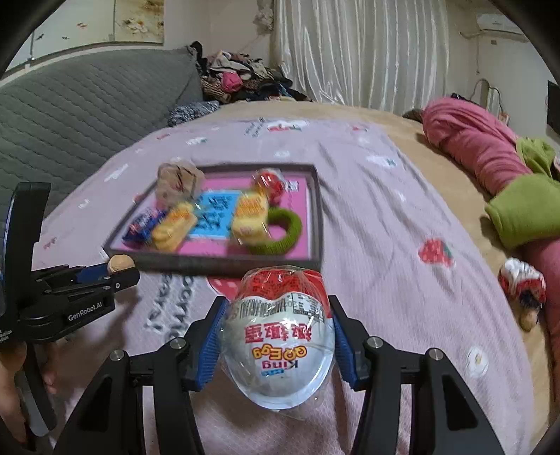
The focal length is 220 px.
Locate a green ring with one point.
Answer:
[286, 228]

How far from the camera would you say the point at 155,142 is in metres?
0.67

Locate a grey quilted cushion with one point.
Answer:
(85, 111)

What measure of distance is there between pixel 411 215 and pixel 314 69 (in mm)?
2322

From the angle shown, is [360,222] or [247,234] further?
[360,222]

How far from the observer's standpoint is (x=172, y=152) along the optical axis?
548 mm

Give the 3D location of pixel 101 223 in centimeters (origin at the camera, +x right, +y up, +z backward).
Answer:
(-35.2, 1.7, -32.1)

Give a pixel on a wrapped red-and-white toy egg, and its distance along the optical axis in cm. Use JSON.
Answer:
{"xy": [279, 337], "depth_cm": 7.2}

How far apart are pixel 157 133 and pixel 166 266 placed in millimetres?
819

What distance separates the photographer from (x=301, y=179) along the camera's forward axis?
39.0cm

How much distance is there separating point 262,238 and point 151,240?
15.6cm

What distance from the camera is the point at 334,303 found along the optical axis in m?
0.10

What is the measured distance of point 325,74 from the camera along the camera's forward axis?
1907 mm

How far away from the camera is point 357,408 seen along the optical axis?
0.11 meters

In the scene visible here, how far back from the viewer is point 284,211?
28.9cm

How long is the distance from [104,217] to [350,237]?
17.96 inches

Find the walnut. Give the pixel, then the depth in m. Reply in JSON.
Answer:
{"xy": [121, 264], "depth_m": 0.178}

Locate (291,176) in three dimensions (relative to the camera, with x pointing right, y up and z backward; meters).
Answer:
(0.021, 0.094, -0.397)

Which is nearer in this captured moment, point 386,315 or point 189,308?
point 386,315

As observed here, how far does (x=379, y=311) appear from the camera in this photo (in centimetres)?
18.2

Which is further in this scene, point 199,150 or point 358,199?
point 199,150
